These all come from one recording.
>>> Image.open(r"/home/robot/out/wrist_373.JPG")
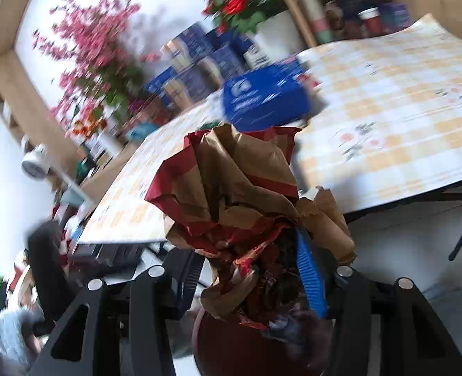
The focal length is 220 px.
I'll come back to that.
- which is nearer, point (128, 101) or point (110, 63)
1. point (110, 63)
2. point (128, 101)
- 1.
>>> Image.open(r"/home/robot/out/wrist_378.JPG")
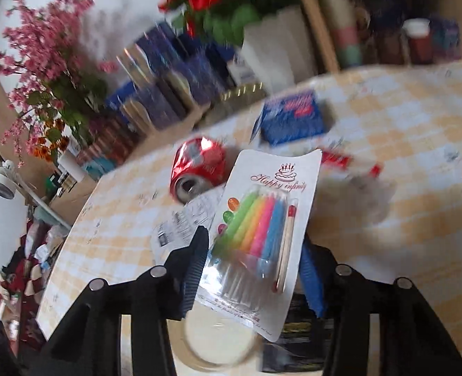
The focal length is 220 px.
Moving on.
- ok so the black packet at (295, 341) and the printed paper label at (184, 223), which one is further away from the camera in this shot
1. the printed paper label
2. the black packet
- 1.
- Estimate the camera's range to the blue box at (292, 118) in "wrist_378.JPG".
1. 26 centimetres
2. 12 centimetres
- 1.
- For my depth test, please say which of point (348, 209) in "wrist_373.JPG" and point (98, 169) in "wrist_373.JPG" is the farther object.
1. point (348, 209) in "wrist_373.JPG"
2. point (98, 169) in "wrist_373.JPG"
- 2.
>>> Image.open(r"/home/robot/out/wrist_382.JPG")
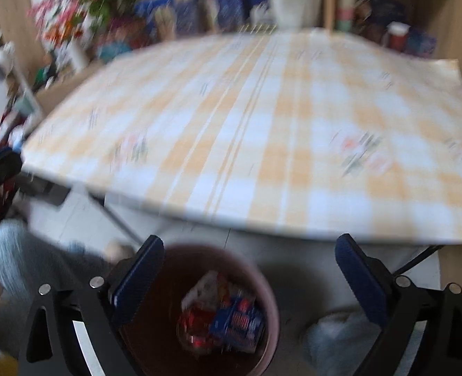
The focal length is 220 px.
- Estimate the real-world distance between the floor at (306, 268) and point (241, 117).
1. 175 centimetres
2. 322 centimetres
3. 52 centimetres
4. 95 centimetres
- 3.
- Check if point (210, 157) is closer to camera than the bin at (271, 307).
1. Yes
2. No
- 1.
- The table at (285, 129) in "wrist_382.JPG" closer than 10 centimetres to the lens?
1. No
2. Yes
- 1.
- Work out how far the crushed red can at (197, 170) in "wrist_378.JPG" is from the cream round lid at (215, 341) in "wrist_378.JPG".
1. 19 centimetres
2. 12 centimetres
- 1.
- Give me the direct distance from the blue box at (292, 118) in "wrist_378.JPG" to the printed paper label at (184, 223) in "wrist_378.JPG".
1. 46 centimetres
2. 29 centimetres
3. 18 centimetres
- 3.
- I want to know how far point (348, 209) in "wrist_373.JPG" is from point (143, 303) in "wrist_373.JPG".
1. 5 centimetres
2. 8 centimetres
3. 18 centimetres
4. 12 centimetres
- 3.
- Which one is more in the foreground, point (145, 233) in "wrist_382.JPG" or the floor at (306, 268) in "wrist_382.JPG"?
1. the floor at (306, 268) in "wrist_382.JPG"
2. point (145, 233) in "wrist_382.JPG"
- 1.
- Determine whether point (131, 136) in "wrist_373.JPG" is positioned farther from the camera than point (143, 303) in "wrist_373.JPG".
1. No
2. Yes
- 2.
